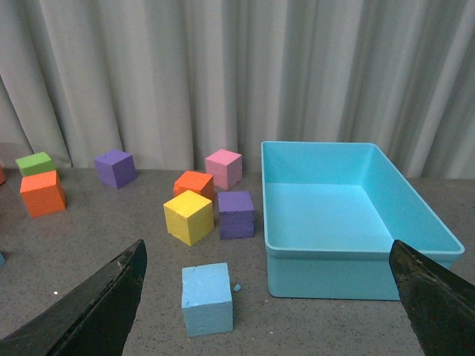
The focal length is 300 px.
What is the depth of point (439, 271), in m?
0.08
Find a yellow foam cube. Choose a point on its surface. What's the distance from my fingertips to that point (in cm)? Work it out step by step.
Where the fingertips would meet: at (261, 248), depth ~ 10.0 cm
Yellow foam cube: at (188, 211), depth ~ 47.7 cm
Ahead = object depth - fingertip depth = 47.7 - 10.0 = 37.7 cm
Right of the fingertips ~ -8.7 cm
Down from the fingertips ~ 2.6 cm
Straight-line distance = sqrt(ahead**2 + right**2 + down**2) = sqrt(37.7**2 + (-8.7)**2 + 2.6**2) = 38.8 cm
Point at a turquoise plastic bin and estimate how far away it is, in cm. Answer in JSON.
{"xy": [338, 203], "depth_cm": 60.1}
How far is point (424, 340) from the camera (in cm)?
8.4
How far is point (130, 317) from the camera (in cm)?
8.8
